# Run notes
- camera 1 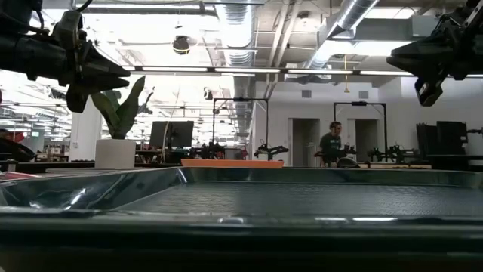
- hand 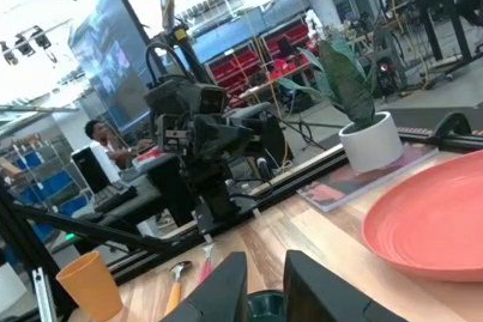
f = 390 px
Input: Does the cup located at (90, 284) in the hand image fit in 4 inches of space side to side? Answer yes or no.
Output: Yes
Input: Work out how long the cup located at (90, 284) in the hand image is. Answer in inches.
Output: Approx. 4.4 inches
